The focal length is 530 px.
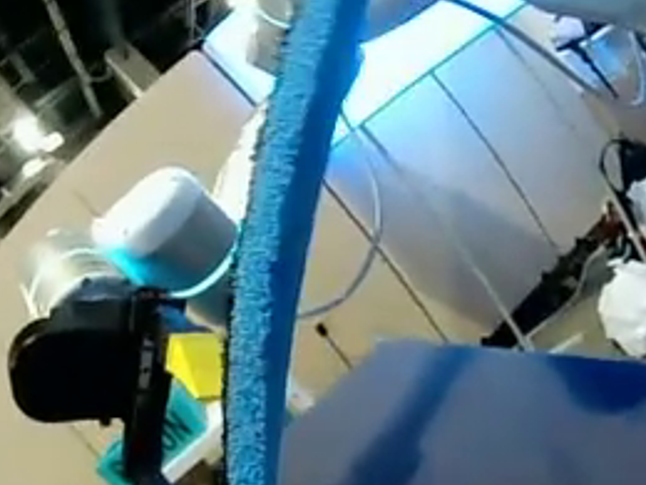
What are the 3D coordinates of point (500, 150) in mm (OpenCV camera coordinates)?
(855, -483, 2447)

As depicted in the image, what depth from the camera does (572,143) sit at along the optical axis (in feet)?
8.419

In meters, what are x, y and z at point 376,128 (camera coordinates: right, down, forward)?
(0.241, -0.518, 2.313)

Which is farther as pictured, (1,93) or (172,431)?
(1,93)

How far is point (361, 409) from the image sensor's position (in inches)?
32.20

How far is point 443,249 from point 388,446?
1.728 m

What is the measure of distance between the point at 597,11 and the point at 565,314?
6.557 feet

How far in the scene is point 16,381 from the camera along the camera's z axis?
0.281 meters

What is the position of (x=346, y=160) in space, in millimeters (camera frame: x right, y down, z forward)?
(102, -350, 2209)

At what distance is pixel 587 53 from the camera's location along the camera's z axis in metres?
2.452

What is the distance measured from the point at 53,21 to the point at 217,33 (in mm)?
4055

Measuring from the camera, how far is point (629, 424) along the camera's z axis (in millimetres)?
383

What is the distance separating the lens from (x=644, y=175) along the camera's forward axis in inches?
88.43

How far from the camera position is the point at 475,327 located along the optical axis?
91.03 inches

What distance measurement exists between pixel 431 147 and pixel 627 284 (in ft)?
3.478

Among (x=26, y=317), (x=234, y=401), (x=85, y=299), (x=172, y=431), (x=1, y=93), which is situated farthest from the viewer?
(x=1, y=93)

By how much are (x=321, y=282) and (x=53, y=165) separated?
554.2 centimetres

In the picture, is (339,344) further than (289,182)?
Yes

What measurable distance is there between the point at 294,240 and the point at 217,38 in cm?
211.0

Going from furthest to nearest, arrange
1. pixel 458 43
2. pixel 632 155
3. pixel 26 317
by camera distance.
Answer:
1. pixel 632 155
2. pixel 26 317
3. pixel 458 43

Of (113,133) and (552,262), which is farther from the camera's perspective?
(552,262)

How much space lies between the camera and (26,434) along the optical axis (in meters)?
2.017

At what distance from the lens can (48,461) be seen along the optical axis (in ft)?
6.620
